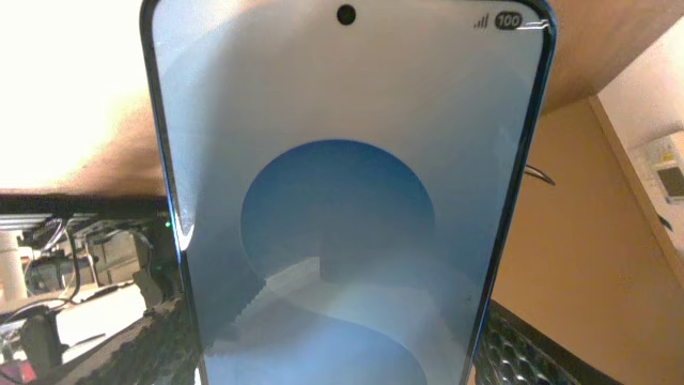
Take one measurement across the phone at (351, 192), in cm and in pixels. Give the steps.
Physical size ≈ 7.7 cm
Edge pixels: (168, 192), (516, 192)
Size in pixels = 516 - 168 = 348 px
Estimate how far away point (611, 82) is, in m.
0.70
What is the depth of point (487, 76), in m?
0.07
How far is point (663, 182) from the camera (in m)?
0.64
